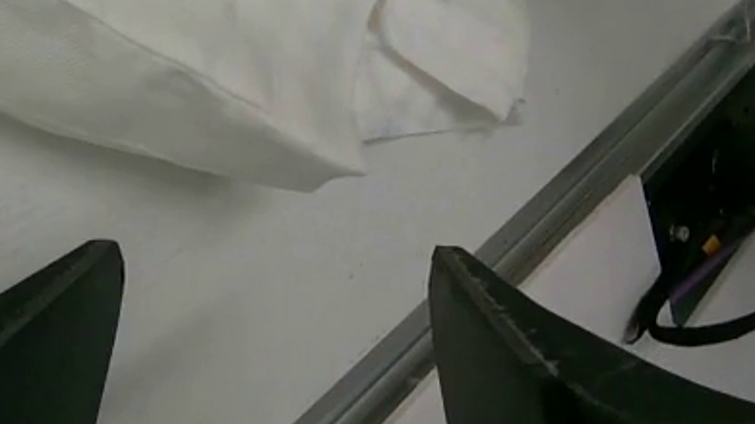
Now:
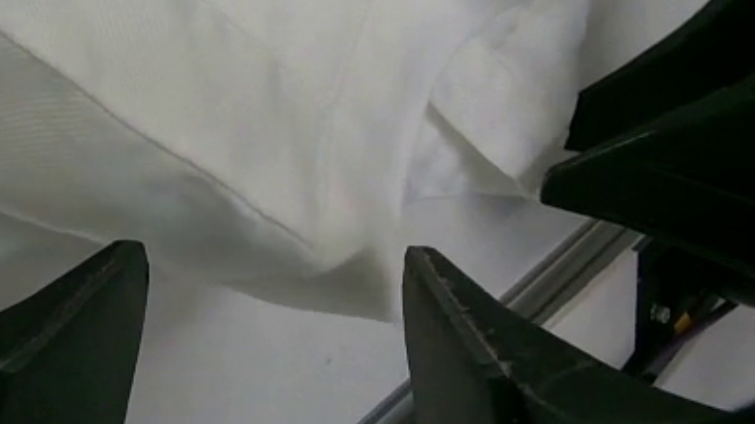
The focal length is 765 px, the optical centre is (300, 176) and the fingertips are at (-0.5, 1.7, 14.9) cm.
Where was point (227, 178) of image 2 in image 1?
[203, 73]
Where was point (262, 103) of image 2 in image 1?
[224, 28]
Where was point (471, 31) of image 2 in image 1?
out of view
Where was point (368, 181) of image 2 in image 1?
[319, 80]
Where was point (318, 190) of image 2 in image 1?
[276, 85]
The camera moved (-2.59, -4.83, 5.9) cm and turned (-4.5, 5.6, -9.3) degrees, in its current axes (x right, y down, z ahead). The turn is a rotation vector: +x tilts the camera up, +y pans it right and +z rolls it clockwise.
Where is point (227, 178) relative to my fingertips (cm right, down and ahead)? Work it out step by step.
In image 1: (203, 73)
Lens distortion: small
With the camera's turn undone = (203, 73) rotated by (4.5, -5.6, 9.3) degrees = (148, -12)
Parallax in y = -12 − 178 = -190 px
Pixels from centre = -12 − 176 = -188 px
Depth = (focal length × move down − pixels from centre × move ahead) / parallax = (765 × (-4.83) − (-188) × 5.9) / (-190) = (-3694.95 − (-1109.2)) / (-190) = -2585.75 / (-190) = 13.6 cm
Right of the camera = (x − centre x) × depth / focal length = (227 − 300) × 13.6 / 765 = -1.3 cm
Down from the camera = (y − centre y) × depth / focal length = (178 − 176) × 13.6 / 765 = 0.0 cm
From the fingertips = (right, down, depth) − fingertips = (-1.3, 0.0, 13.6) − (-0.5, 1.7, 14.9) = (-0.8, -1.7, -1.3) cm
If I closed now, would that point be between the fingertips? no
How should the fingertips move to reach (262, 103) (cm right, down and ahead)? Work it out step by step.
In image 1: (224, 28)
Lens distortion: small
With the camera's turn undone = (224, 28) rotated by (4.5, -5.6, 9.3) degrees = (176, -55)
Parallax in y = -55 − 103 = -158 px
Pixels from centre = -55 − 176 = -231 px
Depth = (focal length × move down − pixels from centre × move ahead) / parallax = (765 × (-4.83) − (-231) × 5.9) / (-158) = (-3694.95 − (-1362.9)) / (-158) = -2332.05 / (-158) = 14.8 cm
Right of the camera = (x − centre x) × depth / focal length = (262 − 300) × 14.8 / 765 = -0.7 cm
Down from the camera = (y − centre y) × depth / focal length = (103 − 176) × 14.8 / 765 = -1.4 cm
From the fingertips = (right, down, depth) − fingertips = (-0.7, -1.4, 14.8) − (-0.5, 1.7, 14.9) = (-0.2, -3.1, -0.1) cm
If I closed now, would that point be between the fingertips? no
